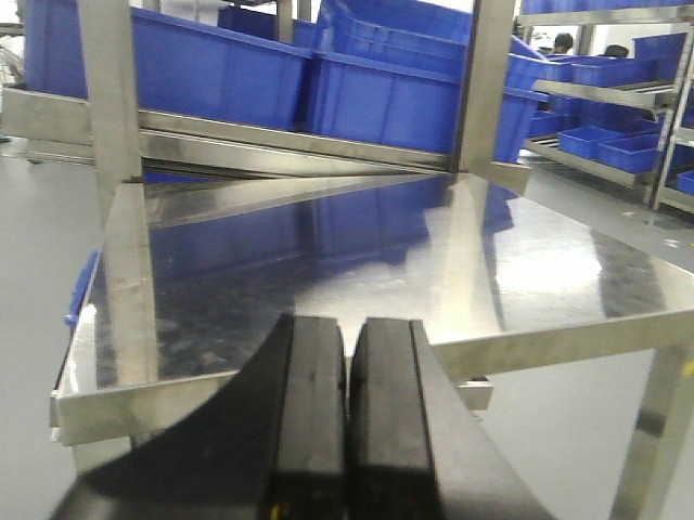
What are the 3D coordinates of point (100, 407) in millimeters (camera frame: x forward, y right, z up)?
(326, -143, -104)

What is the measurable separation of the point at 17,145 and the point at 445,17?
3.146 feet

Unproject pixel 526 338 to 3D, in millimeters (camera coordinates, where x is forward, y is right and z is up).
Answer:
(435, 153, -83)

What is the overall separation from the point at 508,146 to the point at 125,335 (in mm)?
869

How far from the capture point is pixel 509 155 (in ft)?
3.51

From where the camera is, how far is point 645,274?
562mm

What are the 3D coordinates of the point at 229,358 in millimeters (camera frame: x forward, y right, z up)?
(367, -74, -83)

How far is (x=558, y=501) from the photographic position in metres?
1.25

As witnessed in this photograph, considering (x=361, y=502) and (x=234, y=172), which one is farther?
(x=234, y=172)

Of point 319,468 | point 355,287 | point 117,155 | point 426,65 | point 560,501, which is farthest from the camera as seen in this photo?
point 560,501

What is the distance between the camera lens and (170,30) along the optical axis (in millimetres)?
852

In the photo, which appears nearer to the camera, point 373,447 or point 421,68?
point 373,447

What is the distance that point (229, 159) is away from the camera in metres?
0.83

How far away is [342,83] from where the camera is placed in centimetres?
91.6

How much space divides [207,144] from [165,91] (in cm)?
15.2

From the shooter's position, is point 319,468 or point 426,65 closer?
point 319,468

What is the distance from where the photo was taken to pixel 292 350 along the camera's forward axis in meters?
0.10

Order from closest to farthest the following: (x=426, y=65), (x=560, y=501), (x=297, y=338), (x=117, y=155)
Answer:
(x=297, y=338) < (x=117, y=155) < (x=426, y=65) < (x=560, y=501)

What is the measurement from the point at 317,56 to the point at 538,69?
423 mm

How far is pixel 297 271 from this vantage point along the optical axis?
521 mm

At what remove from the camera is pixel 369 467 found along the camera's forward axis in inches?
2.85

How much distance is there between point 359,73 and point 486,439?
89.6cm
